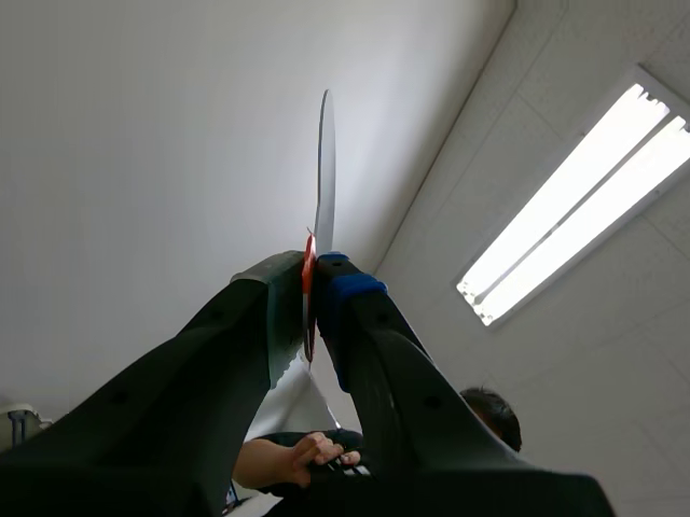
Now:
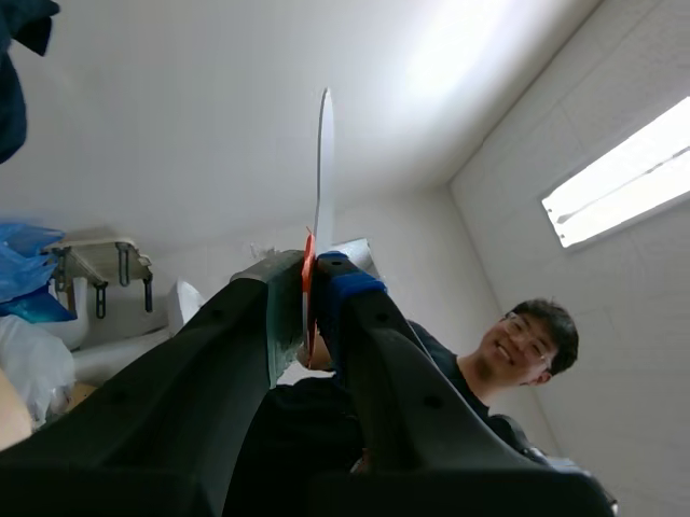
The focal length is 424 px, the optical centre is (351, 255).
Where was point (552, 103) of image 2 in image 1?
[442, 199]
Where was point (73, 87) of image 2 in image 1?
out of view
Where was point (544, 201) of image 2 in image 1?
[458, 286]
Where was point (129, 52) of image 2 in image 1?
[11, 210]
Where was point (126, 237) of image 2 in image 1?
[23, 404]
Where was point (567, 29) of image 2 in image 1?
[438, 137]
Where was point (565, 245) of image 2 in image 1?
[486, 323]
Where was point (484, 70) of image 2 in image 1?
[375, 179]
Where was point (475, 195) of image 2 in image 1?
[396, 290]
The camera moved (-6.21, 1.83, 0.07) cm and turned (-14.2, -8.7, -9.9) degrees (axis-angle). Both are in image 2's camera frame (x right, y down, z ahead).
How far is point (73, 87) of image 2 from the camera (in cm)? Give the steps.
Match in image 1: out of view, so can't triangulate
Depth ≈ 114.0 cm
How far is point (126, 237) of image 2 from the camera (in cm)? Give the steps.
Match in image 1: (23, 404)
Lens distortion: too large to triangulate
Depth ≈ 200.4 cm
